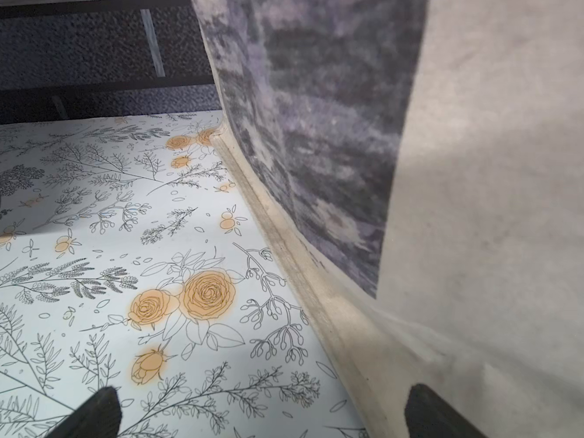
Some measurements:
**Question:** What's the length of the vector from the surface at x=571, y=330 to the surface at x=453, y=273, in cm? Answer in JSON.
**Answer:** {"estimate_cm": 3}

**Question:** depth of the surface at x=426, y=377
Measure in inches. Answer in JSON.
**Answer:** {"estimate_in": 6}

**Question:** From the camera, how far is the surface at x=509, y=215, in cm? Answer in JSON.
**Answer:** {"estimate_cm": 7}

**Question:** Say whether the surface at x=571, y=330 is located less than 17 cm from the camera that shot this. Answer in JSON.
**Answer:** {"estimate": true}

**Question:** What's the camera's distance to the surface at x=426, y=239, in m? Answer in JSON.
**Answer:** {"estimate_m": 0.09}

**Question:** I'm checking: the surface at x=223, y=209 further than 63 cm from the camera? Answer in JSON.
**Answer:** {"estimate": false}

